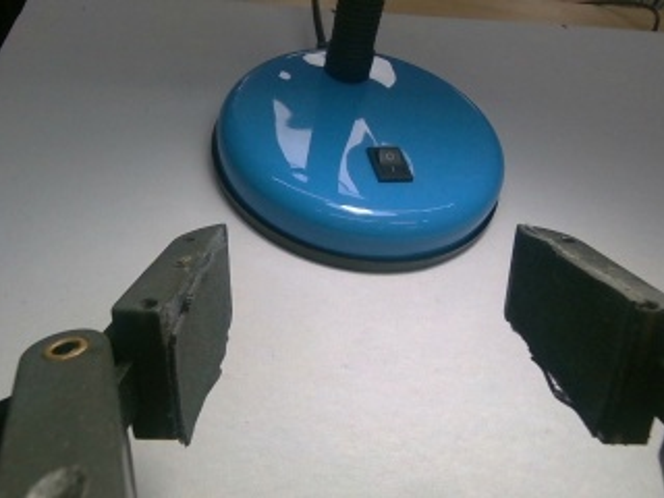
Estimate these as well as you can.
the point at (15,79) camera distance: 23cm
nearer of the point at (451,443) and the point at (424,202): the point at (451,443)
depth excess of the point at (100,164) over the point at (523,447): 5cm
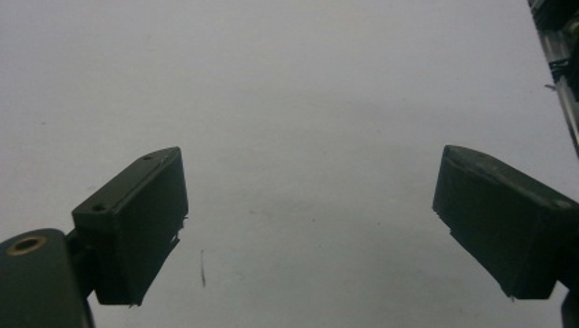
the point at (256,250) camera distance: 13cm
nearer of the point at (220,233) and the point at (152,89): the point at (220,233)
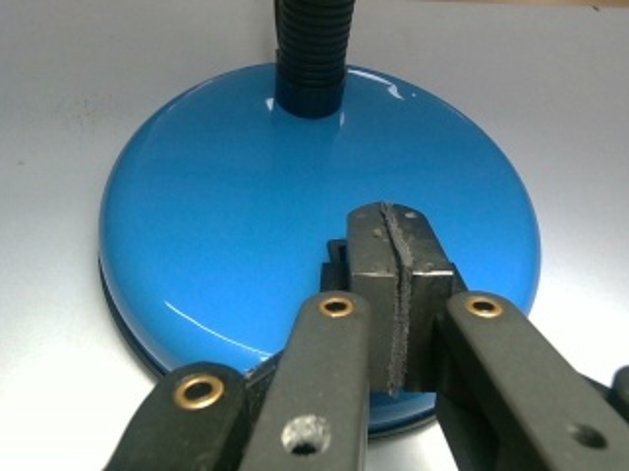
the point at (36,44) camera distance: 20cm
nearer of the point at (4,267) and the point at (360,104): the point at (4,267)
